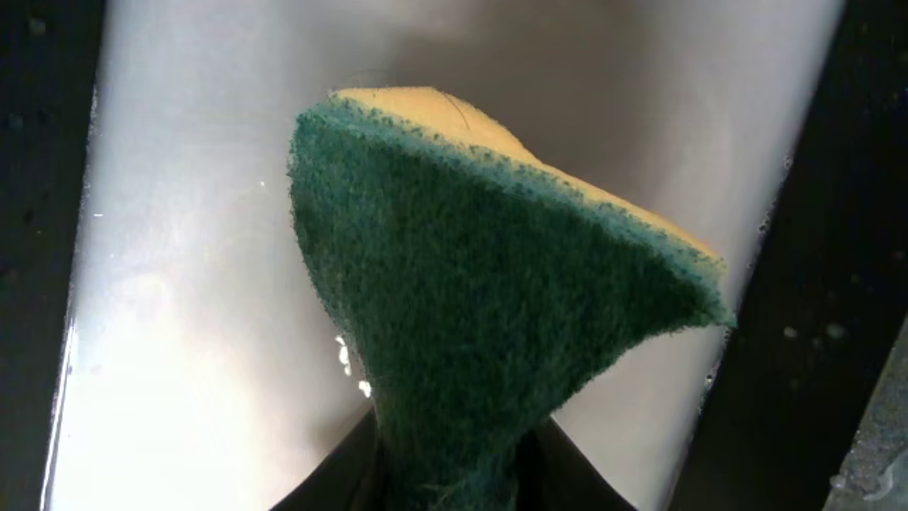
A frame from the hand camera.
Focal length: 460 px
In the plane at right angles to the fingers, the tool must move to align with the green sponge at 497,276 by 0.006 m right and 0.042 m up.
